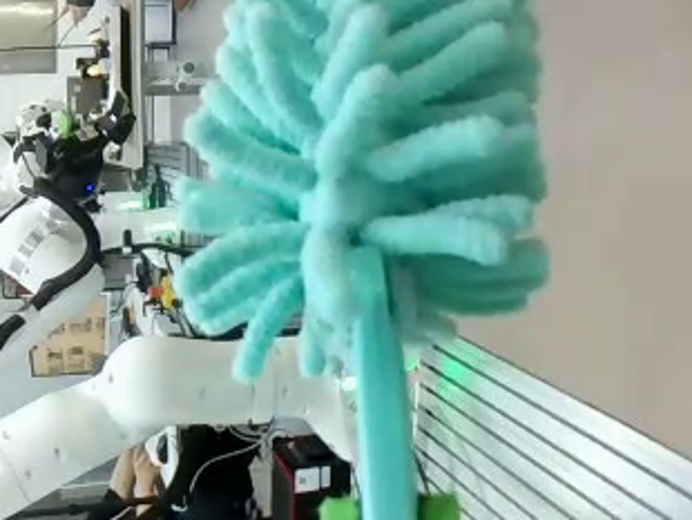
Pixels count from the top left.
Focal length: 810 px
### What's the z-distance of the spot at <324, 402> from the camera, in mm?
1028mm or so.

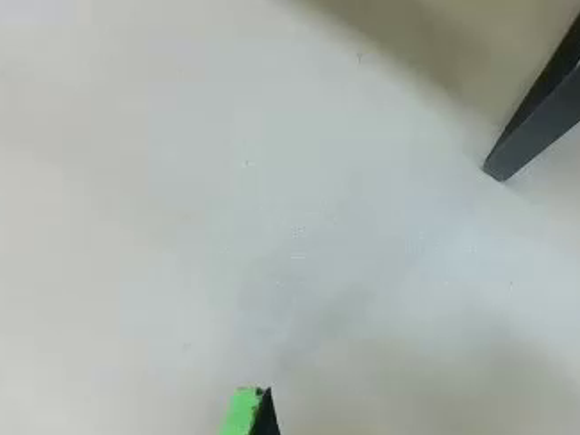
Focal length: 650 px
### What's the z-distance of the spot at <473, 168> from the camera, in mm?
237mm or so.

